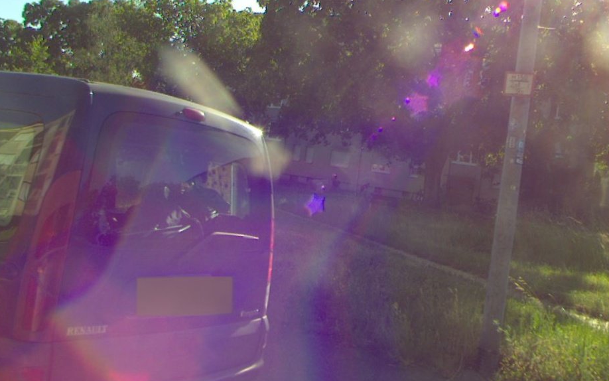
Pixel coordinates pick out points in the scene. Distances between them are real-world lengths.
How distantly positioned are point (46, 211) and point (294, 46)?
24.7 m

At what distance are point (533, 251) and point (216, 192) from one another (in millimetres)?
11100

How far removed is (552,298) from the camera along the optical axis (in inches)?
350

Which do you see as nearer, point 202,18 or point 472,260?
point 472,260

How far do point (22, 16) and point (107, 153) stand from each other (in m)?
78.6

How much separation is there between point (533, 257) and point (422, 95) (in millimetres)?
15432

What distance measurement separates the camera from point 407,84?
2513 centimetres

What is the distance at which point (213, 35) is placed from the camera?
41.3 m

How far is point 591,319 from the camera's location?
26.0ft

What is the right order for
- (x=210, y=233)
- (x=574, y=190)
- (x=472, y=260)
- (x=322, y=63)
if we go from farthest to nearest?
1. (x=574, y=190)
2. (x=322, y=63)
3. (x=472, y=260)
4. (x=210, y=233)

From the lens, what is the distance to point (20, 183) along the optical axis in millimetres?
2885

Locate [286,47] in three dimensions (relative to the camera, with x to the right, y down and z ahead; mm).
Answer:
(-737, -5991, 28373)

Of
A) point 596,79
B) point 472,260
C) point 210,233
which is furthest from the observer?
point 596,79

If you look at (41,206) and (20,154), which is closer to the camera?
(41,206)

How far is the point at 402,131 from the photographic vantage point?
1137 inches

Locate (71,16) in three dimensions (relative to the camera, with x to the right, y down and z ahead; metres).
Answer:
(-25.35, -18.43, 72.94)

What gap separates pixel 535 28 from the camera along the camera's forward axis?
5.24m

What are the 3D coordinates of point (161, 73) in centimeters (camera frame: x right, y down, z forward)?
(-1010, -802, 4701)

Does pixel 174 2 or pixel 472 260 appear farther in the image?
pixel 174 2

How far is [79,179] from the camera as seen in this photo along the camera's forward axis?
8.95ft

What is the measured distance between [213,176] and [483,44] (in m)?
25.8

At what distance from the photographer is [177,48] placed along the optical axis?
38725 millimetres

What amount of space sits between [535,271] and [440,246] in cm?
256
